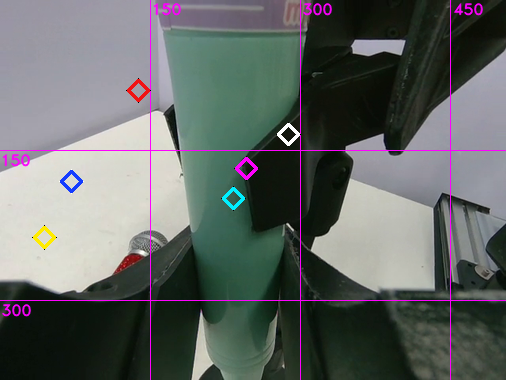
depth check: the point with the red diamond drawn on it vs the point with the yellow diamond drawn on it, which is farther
point with the red diamond drawn on it
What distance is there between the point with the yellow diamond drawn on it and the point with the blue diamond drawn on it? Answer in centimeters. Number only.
13.7
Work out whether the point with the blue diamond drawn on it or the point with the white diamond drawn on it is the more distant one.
point with the blue diamond drawn on it
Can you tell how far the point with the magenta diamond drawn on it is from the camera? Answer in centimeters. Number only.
8.8
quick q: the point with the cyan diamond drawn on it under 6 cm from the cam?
No
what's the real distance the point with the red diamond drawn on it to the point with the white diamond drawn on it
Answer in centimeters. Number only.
78.0
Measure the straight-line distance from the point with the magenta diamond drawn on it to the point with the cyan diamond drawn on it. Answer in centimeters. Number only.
1.2
